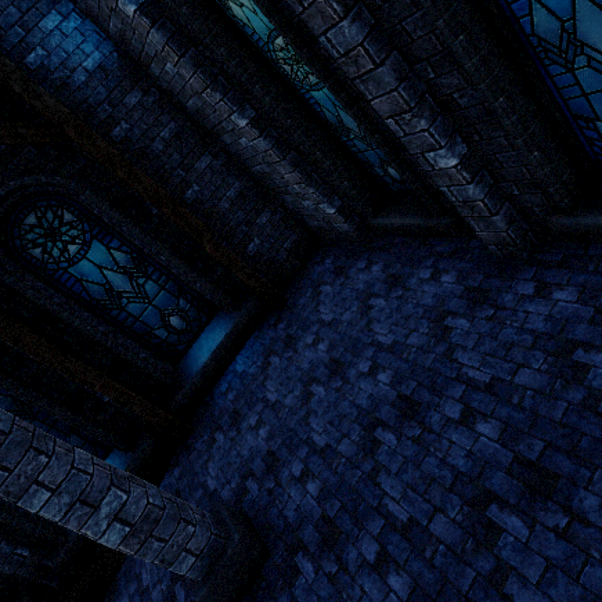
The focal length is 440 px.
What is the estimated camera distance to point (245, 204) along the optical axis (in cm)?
817

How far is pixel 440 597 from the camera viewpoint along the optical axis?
11.7ft

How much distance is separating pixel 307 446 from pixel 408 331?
1905mm

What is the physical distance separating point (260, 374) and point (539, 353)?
449 centimetres

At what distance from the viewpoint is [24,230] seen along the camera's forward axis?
701 cm

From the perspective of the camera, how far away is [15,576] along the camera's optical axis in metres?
7.40

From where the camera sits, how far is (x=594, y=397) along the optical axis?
142 inches

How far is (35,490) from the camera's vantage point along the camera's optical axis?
12.9 ft

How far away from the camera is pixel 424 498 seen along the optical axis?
4.13 metres

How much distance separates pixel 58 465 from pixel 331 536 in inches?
105

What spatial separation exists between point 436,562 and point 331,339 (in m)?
3.36

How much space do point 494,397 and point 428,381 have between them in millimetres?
798

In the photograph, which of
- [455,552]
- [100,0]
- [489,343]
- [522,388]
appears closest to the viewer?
[455,552]

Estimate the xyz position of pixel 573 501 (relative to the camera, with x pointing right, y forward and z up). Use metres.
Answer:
(1.95, 3.30, -1.42)

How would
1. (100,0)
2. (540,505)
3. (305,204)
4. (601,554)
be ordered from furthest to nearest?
(305,204)
(100,0)
(540,505)
(601,554)

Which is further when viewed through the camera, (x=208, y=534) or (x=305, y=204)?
(x=305, y=204)

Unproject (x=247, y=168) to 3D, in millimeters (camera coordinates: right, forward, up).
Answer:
(-995, 7982, 2456)

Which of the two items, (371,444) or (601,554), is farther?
(371,444)

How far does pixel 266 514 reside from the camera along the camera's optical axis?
546 centimetres

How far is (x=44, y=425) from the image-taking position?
301 inches

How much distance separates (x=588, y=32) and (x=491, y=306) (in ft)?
8.85

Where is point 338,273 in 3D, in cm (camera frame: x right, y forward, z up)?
(65, 771, 50)

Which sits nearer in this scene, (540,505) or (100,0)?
(540,505)
